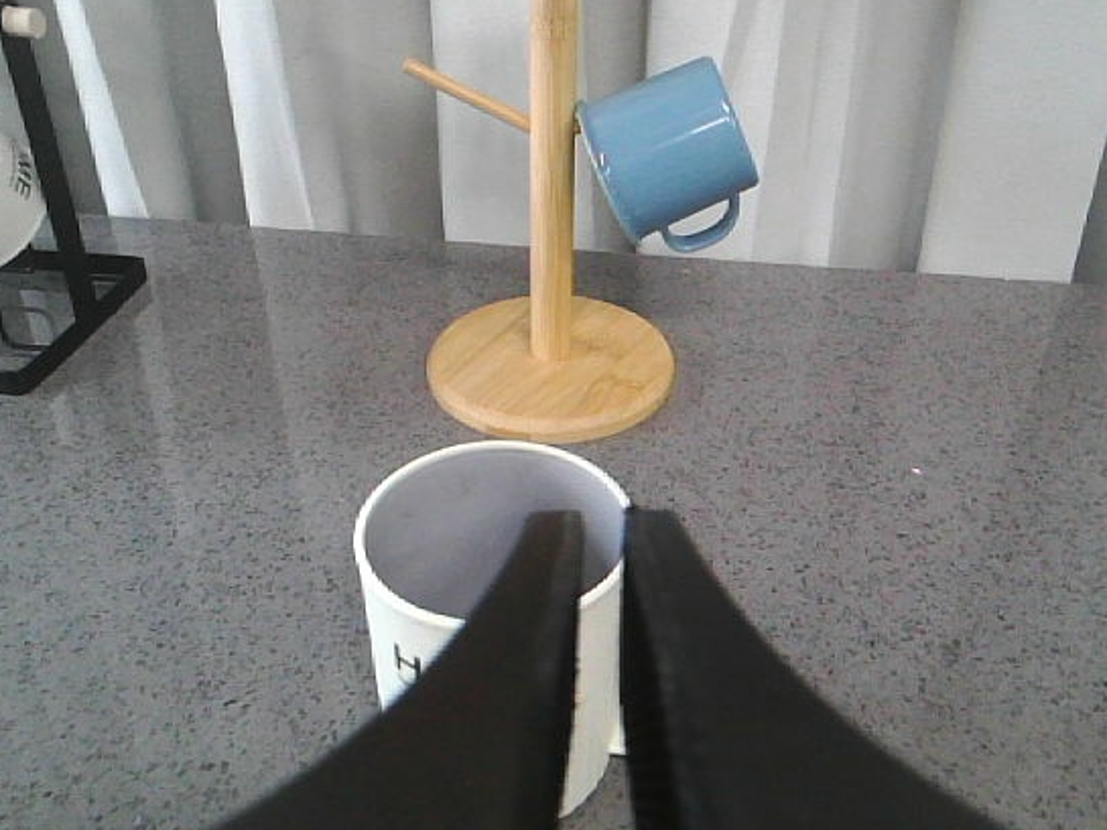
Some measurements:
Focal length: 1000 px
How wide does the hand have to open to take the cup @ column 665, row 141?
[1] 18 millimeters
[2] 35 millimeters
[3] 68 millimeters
3
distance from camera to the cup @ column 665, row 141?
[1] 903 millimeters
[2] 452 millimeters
2
